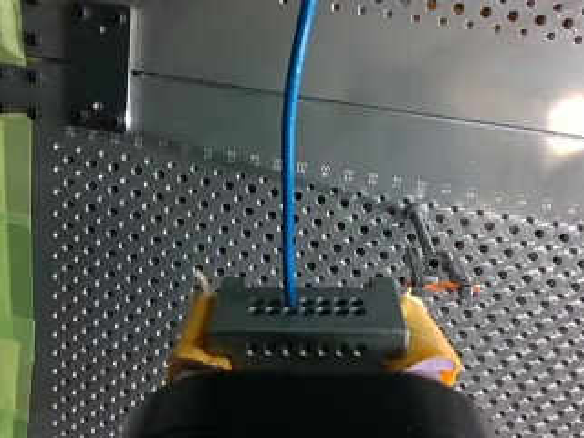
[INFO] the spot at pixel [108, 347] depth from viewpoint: 0.52 m
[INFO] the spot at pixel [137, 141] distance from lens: 0.47 m
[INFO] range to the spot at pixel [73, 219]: 0.49 m
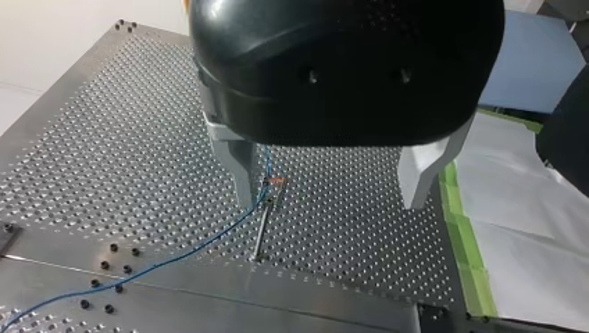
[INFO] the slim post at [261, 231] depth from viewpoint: 0.60 m
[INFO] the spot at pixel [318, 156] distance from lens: 0.84 m
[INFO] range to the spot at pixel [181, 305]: 0.55 m
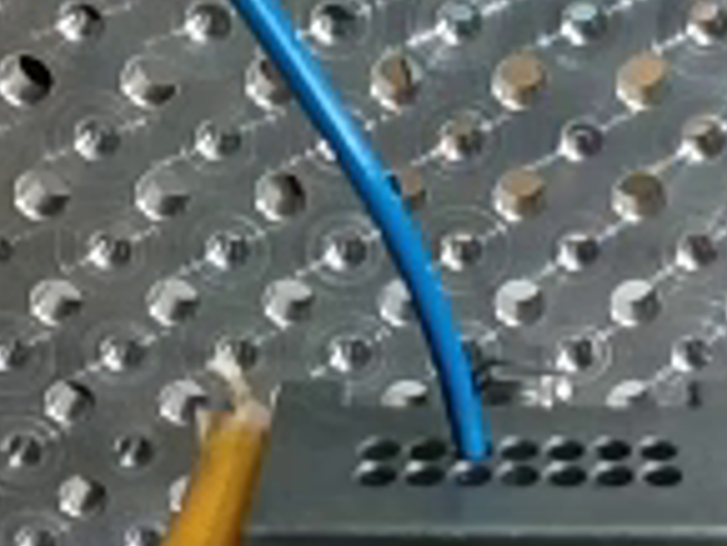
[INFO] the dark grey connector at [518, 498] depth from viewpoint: 0.11 m
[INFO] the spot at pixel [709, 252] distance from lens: 0.26 m
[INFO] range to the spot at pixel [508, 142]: 0.25 m
